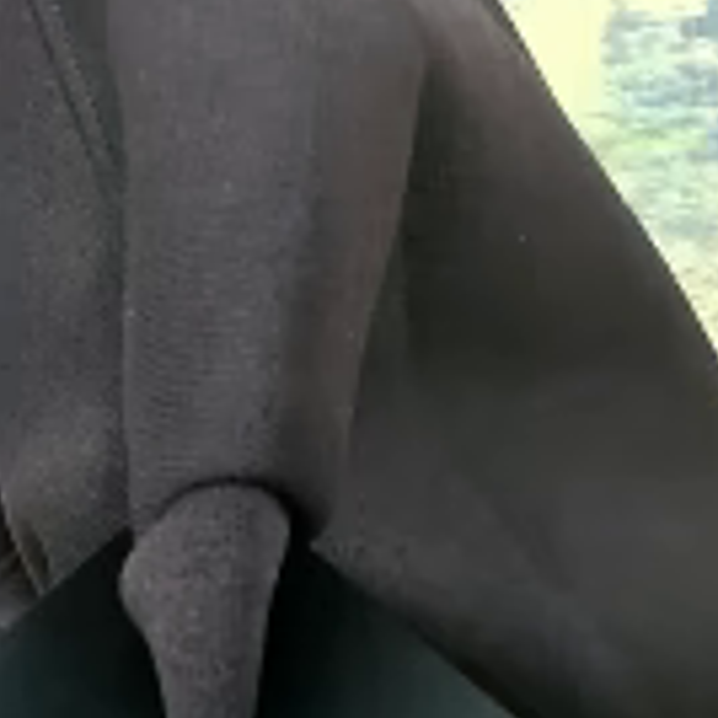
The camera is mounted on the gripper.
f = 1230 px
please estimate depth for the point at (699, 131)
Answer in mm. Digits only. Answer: 491
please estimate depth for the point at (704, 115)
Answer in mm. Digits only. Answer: 496
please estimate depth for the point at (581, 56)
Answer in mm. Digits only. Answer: 538
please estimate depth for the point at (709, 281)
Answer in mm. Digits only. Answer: 440
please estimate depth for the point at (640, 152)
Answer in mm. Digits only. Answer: 491
